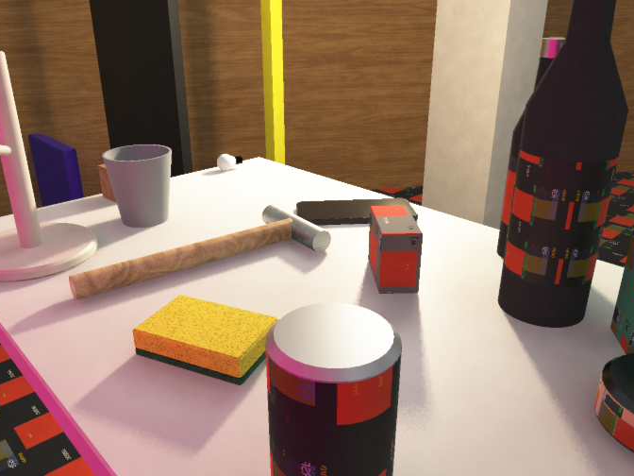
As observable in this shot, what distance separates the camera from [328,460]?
0.864 ft

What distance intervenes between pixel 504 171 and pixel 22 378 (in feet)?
6.147

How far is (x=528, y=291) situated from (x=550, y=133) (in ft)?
0.456

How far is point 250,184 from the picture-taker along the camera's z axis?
2.927ft

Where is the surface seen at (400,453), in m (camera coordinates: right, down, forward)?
(0.054, 0.139, 0.367)

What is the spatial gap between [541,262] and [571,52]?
0.170m

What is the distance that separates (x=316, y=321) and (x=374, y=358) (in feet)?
0.132

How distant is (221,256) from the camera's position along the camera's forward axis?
2.052 feet

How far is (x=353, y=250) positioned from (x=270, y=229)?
10.0cm

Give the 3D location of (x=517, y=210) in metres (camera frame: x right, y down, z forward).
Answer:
(0.173, -0.024, 0.497)

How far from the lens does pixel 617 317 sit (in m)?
0.492

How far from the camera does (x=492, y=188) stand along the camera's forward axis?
2263mm

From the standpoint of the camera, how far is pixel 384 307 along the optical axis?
539 millimetres

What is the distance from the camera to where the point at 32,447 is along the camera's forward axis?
138.8 cm

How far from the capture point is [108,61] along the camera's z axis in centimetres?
206.1

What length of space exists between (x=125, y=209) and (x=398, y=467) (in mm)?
498

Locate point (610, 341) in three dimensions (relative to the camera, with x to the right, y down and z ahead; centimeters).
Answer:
(24.8, 8.8, 48.9)

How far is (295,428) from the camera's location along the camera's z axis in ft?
0.861
